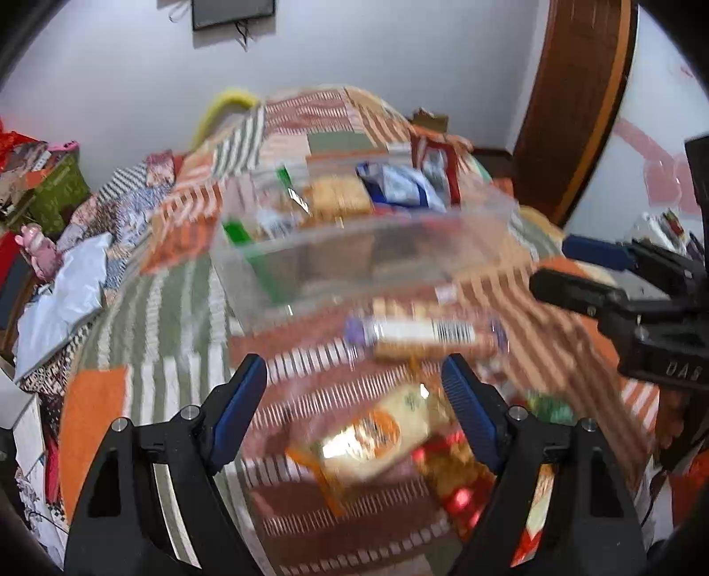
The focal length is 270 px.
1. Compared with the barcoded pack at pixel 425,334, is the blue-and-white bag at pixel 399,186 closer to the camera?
No.
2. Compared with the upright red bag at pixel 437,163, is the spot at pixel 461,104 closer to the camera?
No.
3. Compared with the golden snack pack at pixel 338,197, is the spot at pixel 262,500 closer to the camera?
Yes.
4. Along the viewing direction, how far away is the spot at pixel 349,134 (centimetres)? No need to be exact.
The camera is 44 cm from the spot at pixel 349,134.
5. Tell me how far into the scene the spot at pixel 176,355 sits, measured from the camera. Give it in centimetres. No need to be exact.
18 cm from the camera.
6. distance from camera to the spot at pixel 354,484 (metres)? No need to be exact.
0.13 m, roughly.
